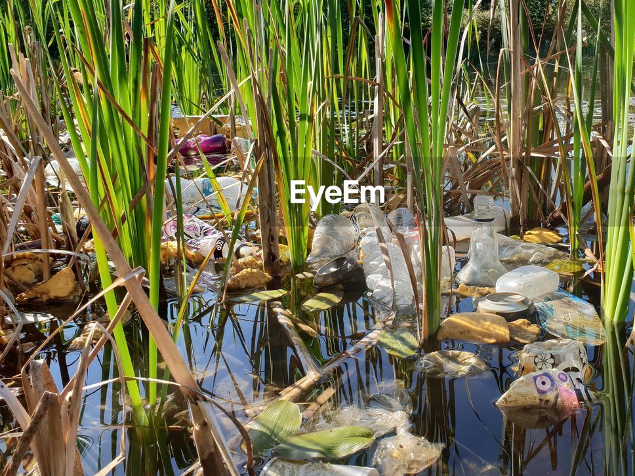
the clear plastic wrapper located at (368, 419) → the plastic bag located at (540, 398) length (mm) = 234
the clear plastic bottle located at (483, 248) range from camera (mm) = 1578
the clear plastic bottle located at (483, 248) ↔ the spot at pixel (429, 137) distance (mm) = 445
